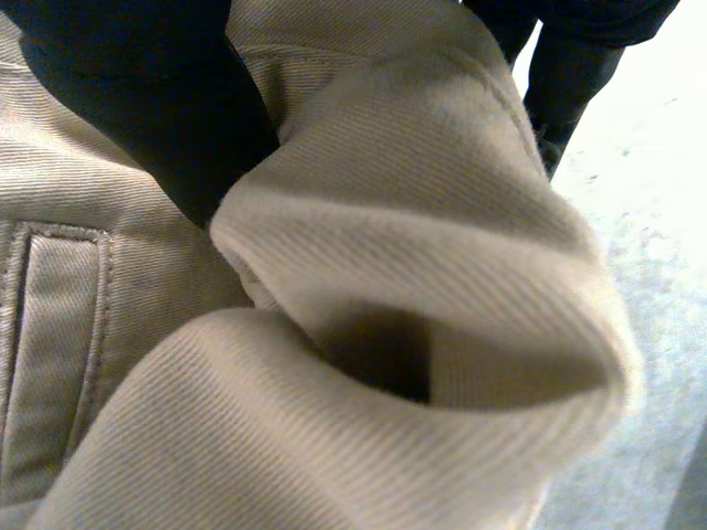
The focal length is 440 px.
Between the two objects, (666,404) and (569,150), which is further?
(666,404)

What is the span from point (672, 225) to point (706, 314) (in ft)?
0.690

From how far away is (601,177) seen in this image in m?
0.688

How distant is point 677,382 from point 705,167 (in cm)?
40.5

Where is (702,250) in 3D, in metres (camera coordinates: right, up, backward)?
(0.663, 0.022, -0.810)

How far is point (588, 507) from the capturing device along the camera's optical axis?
0.745 m

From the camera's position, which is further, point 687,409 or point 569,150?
point 687,409

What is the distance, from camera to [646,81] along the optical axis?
713 millimetres

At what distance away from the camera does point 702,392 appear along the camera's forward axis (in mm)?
849

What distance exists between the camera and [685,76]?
0.751 metres

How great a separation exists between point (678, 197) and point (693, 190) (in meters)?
0.043

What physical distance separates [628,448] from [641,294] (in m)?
0.280

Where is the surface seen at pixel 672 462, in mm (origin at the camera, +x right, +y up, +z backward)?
(619, -385, -828)

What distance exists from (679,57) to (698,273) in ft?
1.278

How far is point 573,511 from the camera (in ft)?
2.388

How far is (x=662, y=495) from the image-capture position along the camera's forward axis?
2.702ft

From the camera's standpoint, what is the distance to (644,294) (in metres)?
0.754

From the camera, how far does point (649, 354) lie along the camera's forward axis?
77.2 centimetres

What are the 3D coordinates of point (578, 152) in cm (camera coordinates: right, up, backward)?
(35.1, 16.7, -66.3)

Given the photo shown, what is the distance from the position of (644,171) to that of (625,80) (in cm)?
15.4

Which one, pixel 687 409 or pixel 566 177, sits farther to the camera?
pixel 687 409
